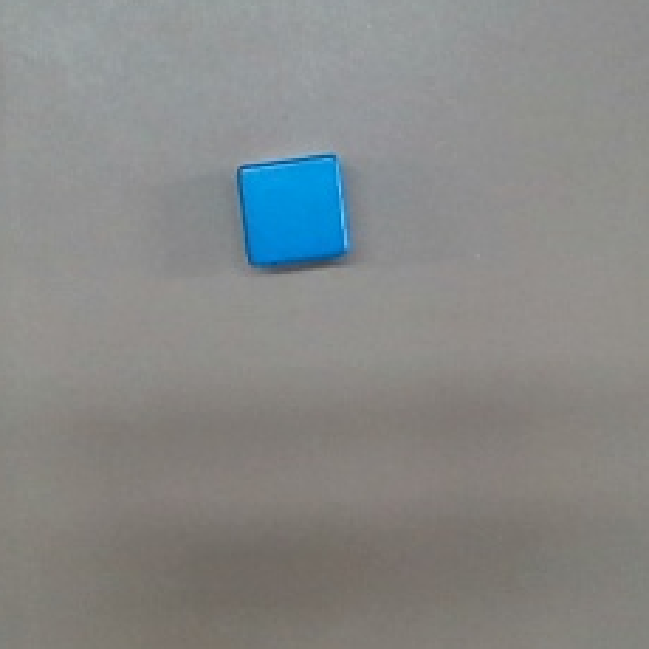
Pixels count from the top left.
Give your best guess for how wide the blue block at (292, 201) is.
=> 4.8 centimetres
